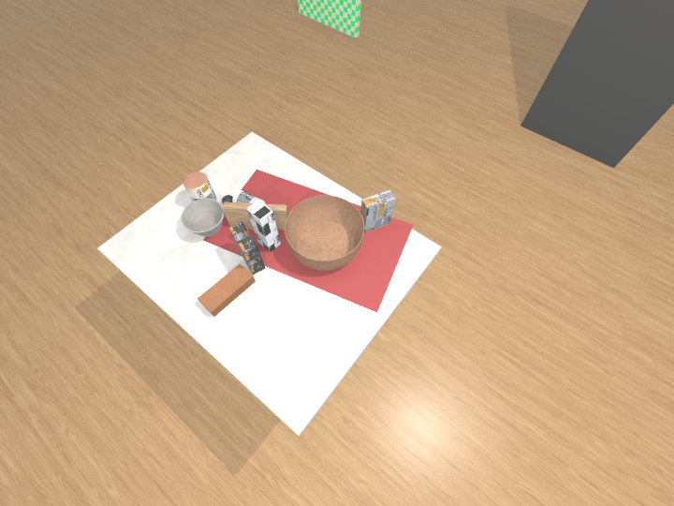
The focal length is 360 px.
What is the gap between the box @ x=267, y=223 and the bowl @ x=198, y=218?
10.7 centimetres.
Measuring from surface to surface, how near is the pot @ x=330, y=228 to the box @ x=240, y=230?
8.2 centimetres.
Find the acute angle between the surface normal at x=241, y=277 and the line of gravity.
1 degree.
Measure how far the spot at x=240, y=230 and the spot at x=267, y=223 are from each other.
7.5 centimetres.
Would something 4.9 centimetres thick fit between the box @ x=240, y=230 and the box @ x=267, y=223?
No.
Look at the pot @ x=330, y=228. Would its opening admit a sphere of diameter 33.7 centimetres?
No.
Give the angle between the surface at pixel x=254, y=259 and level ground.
90 degrees.
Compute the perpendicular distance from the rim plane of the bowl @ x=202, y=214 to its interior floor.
5.8 centimetres.
